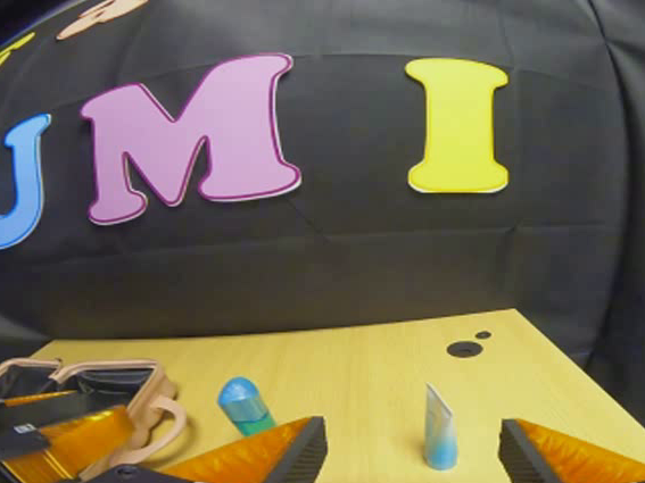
From the camera, how far is the bottle located at 242,405? [inches] Return JSON. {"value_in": 9.6}
Could you check which is nearer to the camera, the spot at 139,228 or the tube located at 439,427? Return JSON. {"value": "tube located at 439,427"}
Please identify which of the spot at 637,163 and the spot at 248,476 is nearest the camera. Return JSON. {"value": "spot at 248,476"}
What is the depth value of the spot at 479,255? [inches] Return JSON. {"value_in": 21.2}
